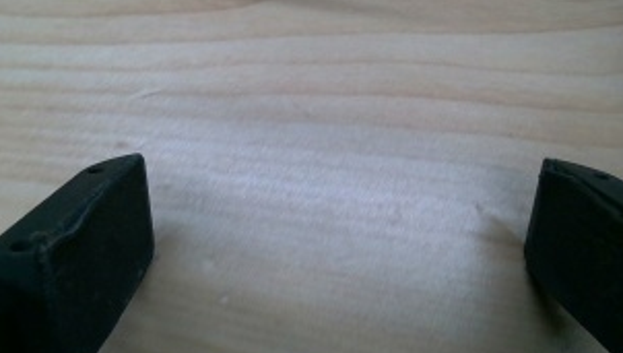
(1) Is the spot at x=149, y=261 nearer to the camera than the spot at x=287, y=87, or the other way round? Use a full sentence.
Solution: Weighing the spot at x=287, y=87 against the spot at x=149, y=261 for camera distance, the nearer is the spot at x=149, y=261.
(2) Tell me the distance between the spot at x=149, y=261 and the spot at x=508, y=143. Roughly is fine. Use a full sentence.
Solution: A straight line from the spot at x=149, y=261 to the spot at x=508, y=143 would be 9 cm long.
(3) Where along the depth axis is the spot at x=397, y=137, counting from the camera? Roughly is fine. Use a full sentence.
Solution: The estimated depth of the spot at x=397, y=137 from the camera is 11 cm.
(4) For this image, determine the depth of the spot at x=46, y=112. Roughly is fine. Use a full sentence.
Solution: The spot at x=46, y=112 lies at roughly 11 cm from the camera.
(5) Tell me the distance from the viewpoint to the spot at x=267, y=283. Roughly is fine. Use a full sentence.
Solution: The estimated depth of the spot at x=267, y=283 from the camera is 10 cm.
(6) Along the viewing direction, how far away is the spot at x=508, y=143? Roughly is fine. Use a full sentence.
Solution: The spot at x=508, y=143 lies at roughly 11 cm from the camera.
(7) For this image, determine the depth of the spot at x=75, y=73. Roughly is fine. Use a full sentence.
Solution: From where the picture was taken, the spot at x=75, y=73 is about 12 cm away.
